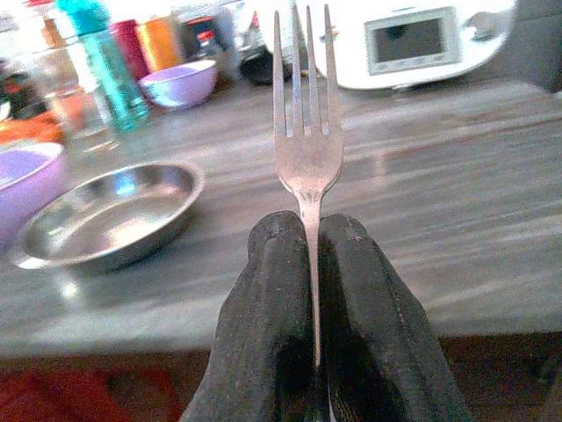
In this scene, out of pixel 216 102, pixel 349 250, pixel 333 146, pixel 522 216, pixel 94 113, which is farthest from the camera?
pixel 216 102

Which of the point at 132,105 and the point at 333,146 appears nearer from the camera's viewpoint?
the point at 333,146

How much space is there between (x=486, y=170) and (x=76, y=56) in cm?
56.8

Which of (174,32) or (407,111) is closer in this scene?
(407,111)

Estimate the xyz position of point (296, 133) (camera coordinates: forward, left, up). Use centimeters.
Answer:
(11.8, -0.5, 2.5)

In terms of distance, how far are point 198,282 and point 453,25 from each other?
46.6 centimetres

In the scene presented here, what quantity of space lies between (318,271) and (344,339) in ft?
0.078

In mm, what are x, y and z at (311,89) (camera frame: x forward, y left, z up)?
(122, -10, 40)

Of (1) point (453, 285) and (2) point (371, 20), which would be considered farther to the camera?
(2) point (371, 20)

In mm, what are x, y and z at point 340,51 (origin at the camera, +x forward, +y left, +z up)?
(504, -83, 221)

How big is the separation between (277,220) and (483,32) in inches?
20.04

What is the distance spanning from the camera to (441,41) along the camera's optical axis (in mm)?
472

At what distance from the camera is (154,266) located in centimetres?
26.9

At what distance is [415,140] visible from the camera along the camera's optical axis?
1.196 ft

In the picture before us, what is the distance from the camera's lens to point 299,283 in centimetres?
6.5

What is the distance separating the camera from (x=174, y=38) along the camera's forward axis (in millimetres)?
736

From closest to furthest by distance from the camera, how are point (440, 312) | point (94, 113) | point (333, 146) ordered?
point (333, 146), point (440, 312), point (94, 113)

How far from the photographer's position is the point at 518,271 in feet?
0.651

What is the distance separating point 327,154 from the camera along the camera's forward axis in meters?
0.114

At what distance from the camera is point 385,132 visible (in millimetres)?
398

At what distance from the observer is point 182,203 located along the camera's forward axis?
320 millimetres

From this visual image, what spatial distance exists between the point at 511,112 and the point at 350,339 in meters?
0.409

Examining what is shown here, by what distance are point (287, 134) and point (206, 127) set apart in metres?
0.448
